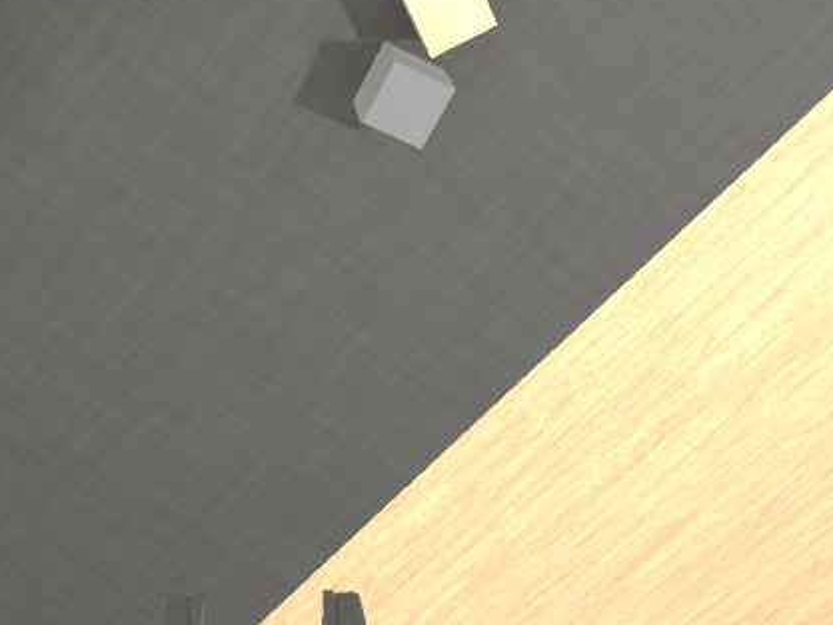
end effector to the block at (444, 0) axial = 23.9 cm
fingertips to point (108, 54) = left by 5.4 cm, up by 0.3 cm, forward by 26.2 cm
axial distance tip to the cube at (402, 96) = 23.9 cm
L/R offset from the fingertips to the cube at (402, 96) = right by 5.0 cm
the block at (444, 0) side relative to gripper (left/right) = right
